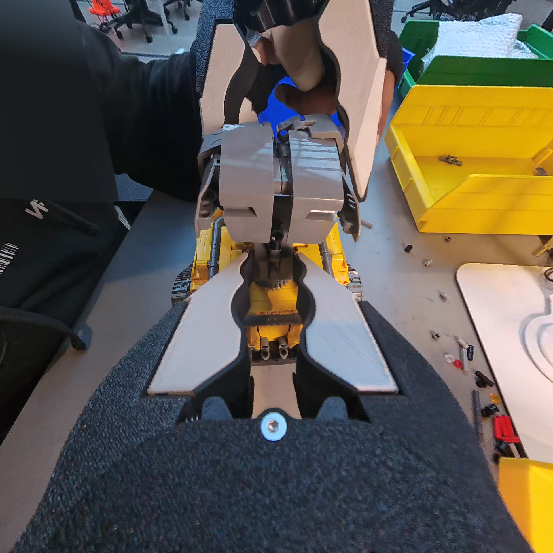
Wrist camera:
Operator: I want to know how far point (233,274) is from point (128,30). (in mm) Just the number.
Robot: 4420
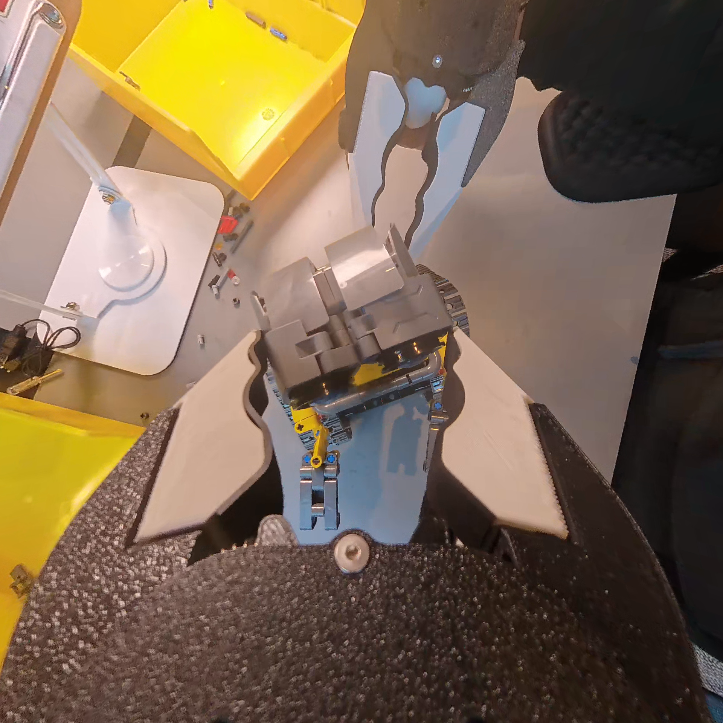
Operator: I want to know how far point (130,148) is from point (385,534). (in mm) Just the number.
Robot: 521
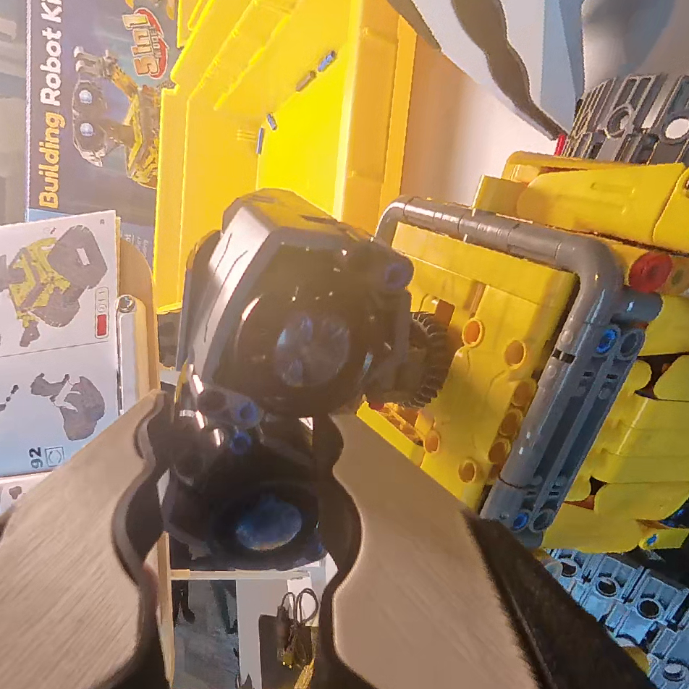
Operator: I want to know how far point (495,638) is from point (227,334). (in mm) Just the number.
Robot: 70
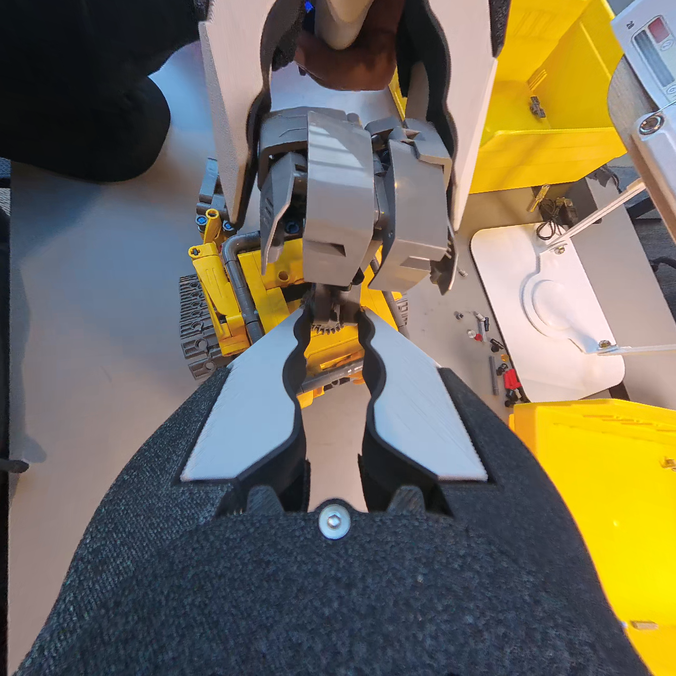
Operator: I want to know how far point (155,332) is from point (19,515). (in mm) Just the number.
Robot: 147
